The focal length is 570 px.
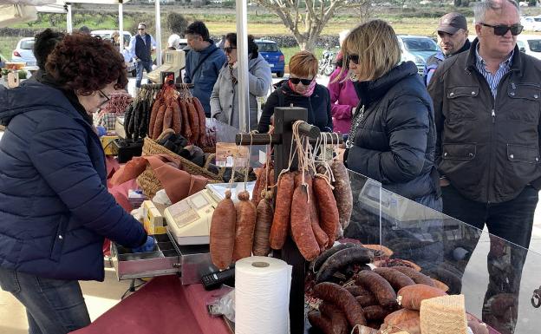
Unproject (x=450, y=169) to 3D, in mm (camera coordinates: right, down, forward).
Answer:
(979, 14, 3104)

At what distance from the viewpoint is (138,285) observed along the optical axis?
4.12 metres

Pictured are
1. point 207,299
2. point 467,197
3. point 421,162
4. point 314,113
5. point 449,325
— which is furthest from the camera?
point 314,113

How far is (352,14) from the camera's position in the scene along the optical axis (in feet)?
105

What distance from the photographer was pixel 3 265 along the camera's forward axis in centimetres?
211

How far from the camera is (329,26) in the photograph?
3102 cm

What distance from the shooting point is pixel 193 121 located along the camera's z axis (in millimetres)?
3859

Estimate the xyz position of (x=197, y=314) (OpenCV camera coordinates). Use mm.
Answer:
(-266, 535, 2070)

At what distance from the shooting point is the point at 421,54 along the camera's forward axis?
714 inches

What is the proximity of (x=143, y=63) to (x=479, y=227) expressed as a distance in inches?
533

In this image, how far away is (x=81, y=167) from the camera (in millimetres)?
2057

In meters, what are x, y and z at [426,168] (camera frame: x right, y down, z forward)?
(0.76, 0.01, 2.79)

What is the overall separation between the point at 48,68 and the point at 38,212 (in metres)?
0.55

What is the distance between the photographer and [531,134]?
2936 mm

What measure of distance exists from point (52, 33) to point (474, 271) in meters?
2.82

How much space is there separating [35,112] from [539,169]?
242 cm

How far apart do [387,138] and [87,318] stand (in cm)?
154

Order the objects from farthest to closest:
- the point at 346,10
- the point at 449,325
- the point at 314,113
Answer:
the point at 346,10 → the point at 314,113 → the point at 449,325

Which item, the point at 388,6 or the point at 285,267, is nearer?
the point at 285,267

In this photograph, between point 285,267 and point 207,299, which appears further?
point 207,299

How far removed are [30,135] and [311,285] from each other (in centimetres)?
111

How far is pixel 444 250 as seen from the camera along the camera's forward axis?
2.11m

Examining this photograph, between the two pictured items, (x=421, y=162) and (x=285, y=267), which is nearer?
(x=285, y=267)
